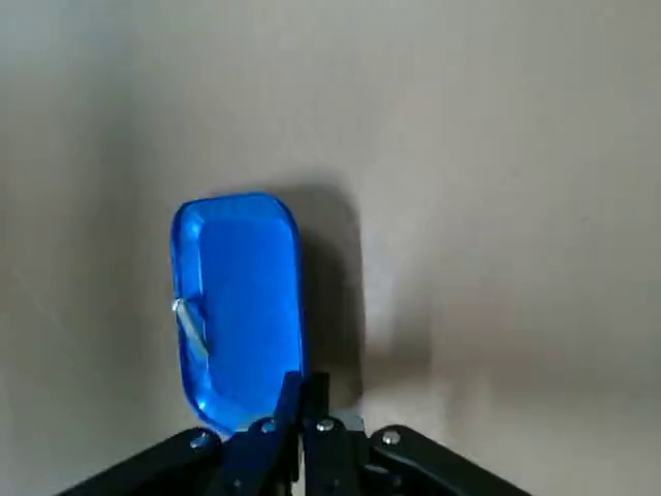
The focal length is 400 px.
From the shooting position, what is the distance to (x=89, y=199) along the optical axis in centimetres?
24.3

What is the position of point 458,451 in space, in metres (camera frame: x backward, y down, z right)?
(-0.147, 0.074, 0.047)

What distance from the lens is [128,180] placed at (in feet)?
0.733

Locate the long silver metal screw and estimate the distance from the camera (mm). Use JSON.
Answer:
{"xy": [189, 326], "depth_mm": 179}

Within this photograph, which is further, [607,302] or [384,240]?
[384,240]

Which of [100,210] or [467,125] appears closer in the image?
[467,125]

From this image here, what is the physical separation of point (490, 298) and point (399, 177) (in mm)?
53

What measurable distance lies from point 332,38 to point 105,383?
240 millimetres

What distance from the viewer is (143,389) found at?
233mm

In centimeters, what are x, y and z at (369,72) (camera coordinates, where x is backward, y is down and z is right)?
(-14.9, -6.6, 1.4)

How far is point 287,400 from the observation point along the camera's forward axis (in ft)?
0.414

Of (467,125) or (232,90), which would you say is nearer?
(467,125)

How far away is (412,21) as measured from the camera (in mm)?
140

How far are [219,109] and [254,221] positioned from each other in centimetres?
6.2

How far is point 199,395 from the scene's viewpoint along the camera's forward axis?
186mm

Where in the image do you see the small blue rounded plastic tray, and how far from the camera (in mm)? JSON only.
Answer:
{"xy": [243, 300], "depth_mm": 173}

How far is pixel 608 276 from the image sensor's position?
0.119 m

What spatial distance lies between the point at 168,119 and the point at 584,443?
222mm

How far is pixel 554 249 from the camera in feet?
0.411
